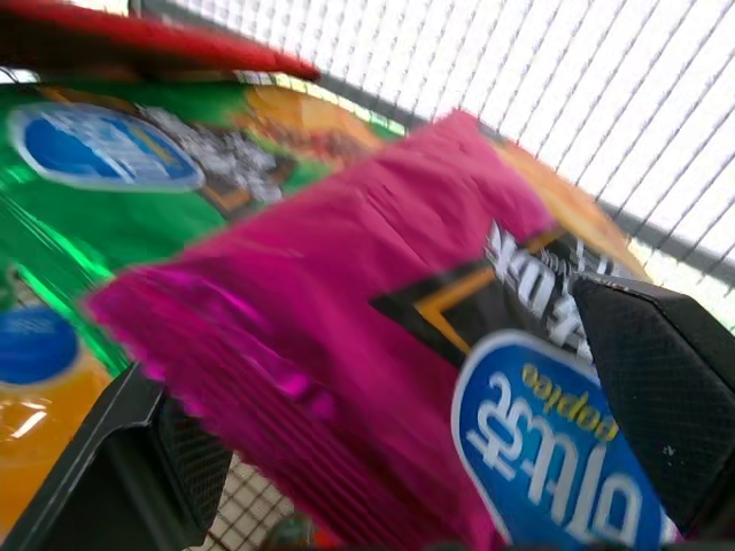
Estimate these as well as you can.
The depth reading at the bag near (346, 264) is 3.6 in.
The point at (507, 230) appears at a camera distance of 5.1 in.
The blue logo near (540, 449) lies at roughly 3.7 in from the camera.
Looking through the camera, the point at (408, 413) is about 3.3 in away.
